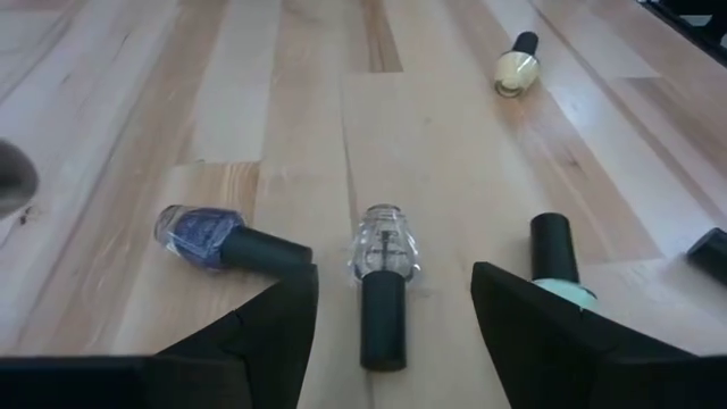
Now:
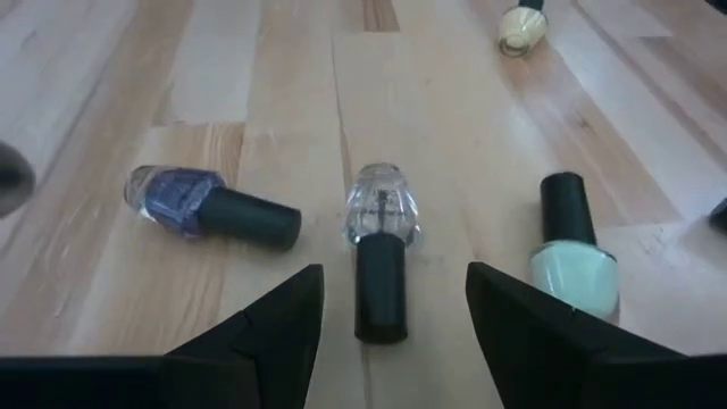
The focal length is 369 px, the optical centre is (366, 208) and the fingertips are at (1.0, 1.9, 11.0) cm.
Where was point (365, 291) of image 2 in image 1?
[369, 323]
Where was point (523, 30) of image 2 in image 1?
[517, 73]
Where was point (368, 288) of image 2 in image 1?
[372, 319]
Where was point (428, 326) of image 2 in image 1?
[427, 356]
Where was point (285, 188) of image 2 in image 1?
[297, 225]
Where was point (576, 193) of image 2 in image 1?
[562, 233]
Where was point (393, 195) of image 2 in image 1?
[395, 235]
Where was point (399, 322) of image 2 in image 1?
[399, 352]
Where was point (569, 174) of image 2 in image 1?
[556, 215]
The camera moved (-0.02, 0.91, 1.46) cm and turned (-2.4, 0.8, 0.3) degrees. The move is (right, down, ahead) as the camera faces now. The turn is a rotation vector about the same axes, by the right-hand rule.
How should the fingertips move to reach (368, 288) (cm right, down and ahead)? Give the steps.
Match in image 1: (372, 319)
Lens distortion: small, but there's too little parallax to triangulate reliably
Estimated depth ≈ 11.3 cm
Right of the camera = (x − centre x) × depth ÷ focal length = (368 − 366) × 11.3 ÷ 369 = 0.1 cm
Down from the camera = (y − centre y) × depth ÷ focal length = (288 − 208) × 11.3 ÷ 369 = 2.4 cm
Offset = (right, down, depth) − fingertips = (0.1, 2.4, 11.3) − (1.0, 1.9, 11.0) = (-0.9, 0.5, 0.3) cm
Would the fingertips close on that exact spot? yes
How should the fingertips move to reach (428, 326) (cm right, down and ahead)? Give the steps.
Match in image 1: (427, 356)
Lens distortion: small
With the camera's turn undone = (427, 356) rotated by (2.4, -0.8, -0.3) degrees = (422, 338)
Parallax in y = 338 − 326 = 12 px
Pixels from centre = 338 − 208 = 130 px
Depth = (focal length × move down − pixels from centre × move ahead) ÷ parallax = (369 × 0.91 − 130 × 1.46) ÷ 12 = (335.79 − 189.8) ÷ 12 = 145.99 ÷ 12 = 12.2 cm
Right of the camera = (x − centre x) × depth ÷ focal length = (428 − 366) × 12.2 ÷ 369 = 2.0 cm
Down from the camera = (y − centre y) × depth ÷ focal length = (326 − 208) × 12.2 ÷ 369 = 3.9 cm
Offset = (right, down, depth) − fingertips = (2.0, 3.9, 12.2) − (1.0, 1.9, 11.0) = (1.0, 2.0, 1.2) cm
Would the fingertips close on that exact spot? no
